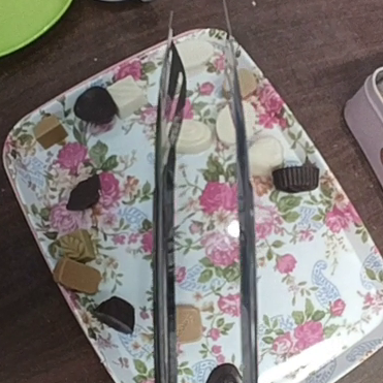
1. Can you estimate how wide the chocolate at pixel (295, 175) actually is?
2.1 centimetres
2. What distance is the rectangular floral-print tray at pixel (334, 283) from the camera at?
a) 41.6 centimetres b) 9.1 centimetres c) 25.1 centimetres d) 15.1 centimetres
c
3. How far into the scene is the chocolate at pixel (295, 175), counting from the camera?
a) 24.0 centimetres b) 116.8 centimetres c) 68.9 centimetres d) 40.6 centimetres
a
